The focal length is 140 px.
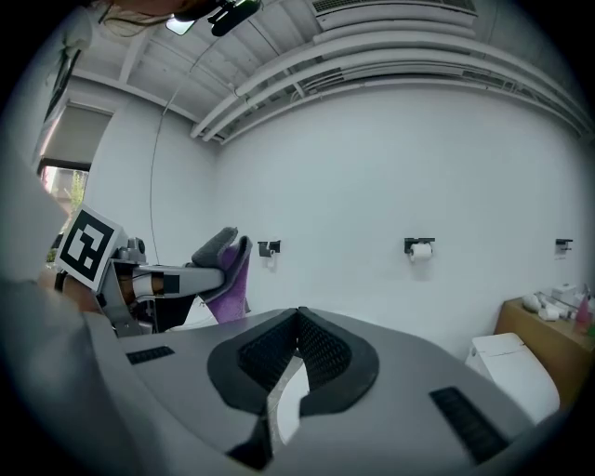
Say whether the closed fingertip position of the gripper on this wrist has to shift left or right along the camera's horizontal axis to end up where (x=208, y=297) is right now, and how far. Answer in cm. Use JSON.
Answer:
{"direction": "left", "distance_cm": 10.3}

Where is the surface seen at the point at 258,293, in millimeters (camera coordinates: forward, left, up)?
(1301, 383, -530)

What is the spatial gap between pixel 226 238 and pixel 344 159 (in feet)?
3.578

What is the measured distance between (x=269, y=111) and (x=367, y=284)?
2.075m

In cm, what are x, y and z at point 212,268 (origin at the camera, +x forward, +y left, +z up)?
(15.7, 10.6, -3.6)

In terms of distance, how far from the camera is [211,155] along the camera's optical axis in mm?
1688

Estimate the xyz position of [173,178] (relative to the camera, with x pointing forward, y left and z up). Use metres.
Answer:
(1.267, 1.483, 0.721)

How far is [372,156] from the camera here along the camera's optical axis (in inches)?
33.78

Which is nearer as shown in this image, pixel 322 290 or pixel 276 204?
pixel 322 290

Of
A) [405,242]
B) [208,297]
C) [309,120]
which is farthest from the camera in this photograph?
[309,120]

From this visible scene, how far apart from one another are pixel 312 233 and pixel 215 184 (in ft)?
5.284

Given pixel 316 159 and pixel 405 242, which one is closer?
pixel 405 242

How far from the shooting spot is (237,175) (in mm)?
1502

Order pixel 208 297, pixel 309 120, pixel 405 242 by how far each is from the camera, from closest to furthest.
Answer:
pixel 208 297 → pixel 405 242 → pixel 309 120

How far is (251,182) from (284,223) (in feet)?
2.095

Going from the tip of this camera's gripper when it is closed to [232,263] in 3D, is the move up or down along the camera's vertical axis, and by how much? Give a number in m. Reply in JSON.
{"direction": "up", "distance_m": 0.022}

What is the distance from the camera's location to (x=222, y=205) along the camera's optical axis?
5.282 ft

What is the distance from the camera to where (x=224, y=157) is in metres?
1.672

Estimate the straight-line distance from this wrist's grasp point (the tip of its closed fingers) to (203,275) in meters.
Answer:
0.107

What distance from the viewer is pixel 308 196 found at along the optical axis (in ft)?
3.556

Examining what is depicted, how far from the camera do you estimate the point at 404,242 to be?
2.483 ft

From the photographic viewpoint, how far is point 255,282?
1.324 meters

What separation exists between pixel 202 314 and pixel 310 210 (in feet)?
4.209

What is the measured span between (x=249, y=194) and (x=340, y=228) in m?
0.992

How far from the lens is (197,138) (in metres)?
1.459

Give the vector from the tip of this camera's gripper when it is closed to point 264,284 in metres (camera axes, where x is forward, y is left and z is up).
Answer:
(1.162, 0.308, -0.368)

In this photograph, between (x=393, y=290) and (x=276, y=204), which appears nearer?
(x=393, y=290)
